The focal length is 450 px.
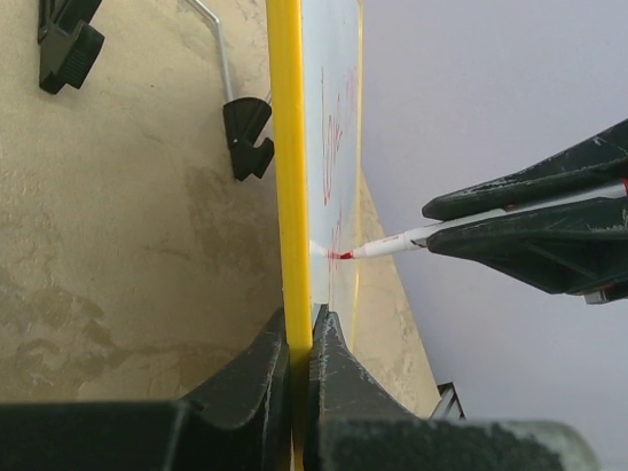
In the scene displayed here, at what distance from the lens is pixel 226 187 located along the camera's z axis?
0.343 meters

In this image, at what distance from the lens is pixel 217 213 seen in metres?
0.321

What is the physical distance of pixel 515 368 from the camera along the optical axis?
0.607 metres

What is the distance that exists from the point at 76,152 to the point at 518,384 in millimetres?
606

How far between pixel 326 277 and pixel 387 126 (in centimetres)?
57.8

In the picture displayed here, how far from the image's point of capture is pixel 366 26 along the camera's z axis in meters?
0.689

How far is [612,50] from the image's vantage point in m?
0.549

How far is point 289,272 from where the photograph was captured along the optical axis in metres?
0.102

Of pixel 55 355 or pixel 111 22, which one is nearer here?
pixel 55 355

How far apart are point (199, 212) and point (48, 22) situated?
0.432ft

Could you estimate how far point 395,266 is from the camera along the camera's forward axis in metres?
0.677

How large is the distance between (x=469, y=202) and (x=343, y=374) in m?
0.135

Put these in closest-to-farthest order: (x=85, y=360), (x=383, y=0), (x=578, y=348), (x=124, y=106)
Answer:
(x=85, y=360) < (x=124, y=106) < (x=578, y=348) < (x=383, y=0)

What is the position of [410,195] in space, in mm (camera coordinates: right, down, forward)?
(145, -60, 665)

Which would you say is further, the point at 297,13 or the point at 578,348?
the point at 578,348

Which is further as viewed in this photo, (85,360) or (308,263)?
(85,360)

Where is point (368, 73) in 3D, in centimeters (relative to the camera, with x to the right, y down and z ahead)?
(8.4, -24.7, 68.9)

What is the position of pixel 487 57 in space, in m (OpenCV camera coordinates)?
(0.240, -0.246, 0.614)

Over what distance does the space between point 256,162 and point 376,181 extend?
1.206ft

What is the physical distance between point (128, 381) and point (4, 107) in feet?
0.461

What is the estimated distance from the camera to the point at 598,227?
0.169 metres

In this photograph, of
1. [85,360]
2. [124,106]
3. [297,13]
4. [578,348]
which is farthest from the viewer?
[578,348]

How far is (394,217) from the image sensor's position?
67.7 centimetres
